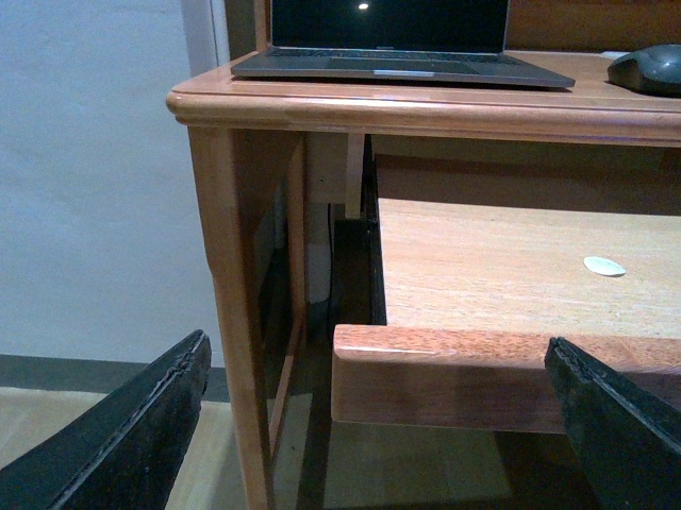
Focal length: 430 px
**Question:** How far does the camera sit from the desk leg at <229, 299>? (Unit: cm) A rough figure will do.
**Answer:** About 43 centimeters

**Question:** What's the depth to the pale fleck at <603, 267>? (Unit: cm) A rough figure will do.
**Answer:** About 28 centimeters

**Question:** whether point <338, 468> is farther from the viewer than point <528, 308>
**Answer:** Yes

